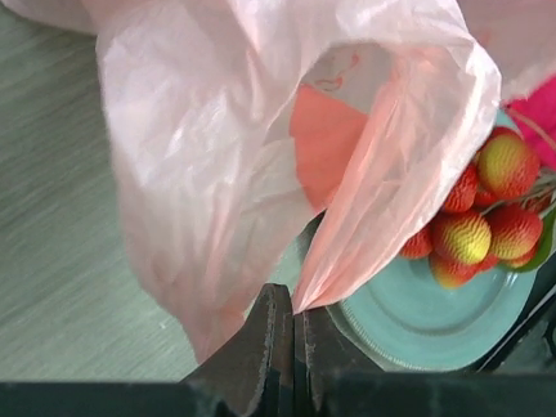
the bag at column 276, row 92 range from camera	14.6 cm
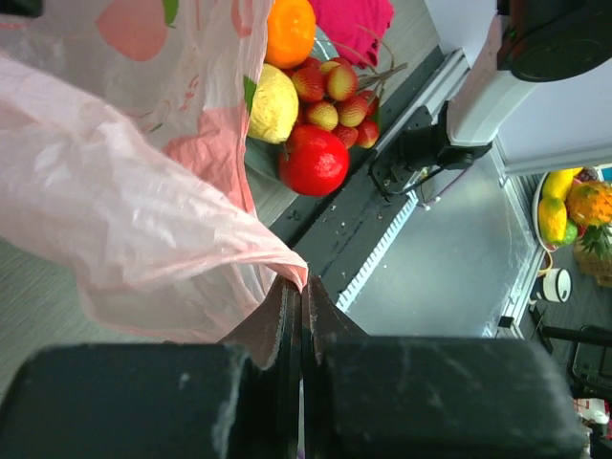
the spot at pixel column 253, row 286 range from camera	14.9 cm
